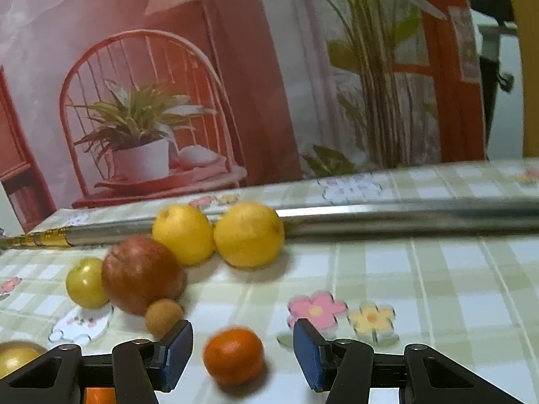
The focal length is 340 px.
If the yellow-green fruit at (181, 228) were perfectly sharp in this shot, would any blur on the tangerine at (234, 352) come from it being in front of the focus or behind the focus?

in front of the focus

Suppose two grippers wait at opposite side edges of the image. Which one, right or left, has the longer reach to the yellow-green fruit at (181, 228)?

right

